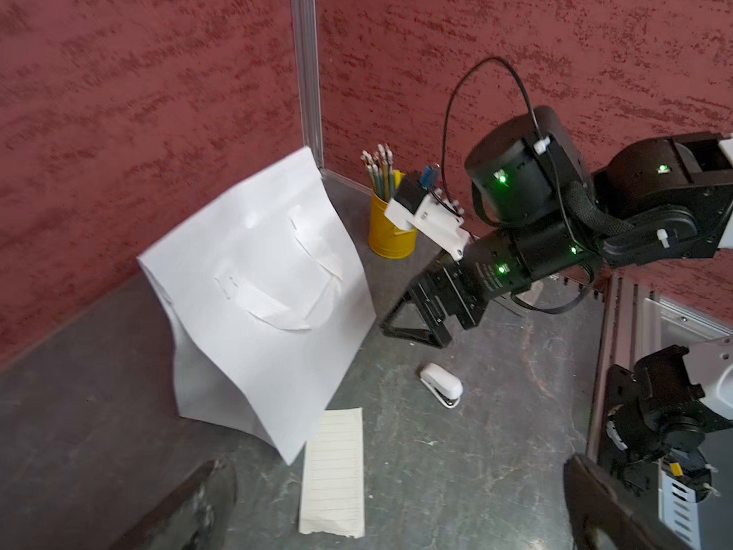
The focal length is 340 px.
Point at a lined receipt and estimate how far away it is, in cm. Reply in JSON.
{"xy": [334, 505], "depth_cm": 38.5}
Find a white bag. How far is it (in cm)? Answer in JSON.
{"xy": [256, 276], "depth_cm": 34.5}
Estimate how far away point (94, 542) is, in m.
0.341
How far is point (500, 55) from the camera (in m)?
0.553
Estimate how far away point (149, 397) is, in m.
0.436
